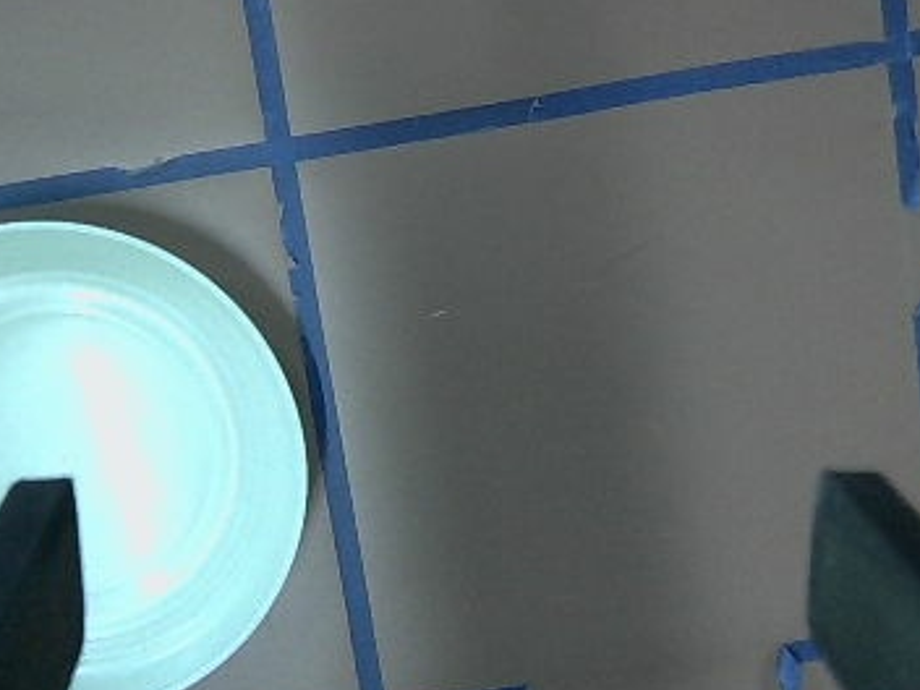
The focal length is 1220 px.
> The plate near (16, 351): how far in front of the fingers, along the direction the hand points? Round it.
12 in
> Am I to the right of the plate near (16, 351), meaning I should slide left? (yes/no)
yes
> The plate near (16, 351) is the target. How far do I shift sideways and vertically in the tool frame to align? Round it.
6 in to the left / 3 in down
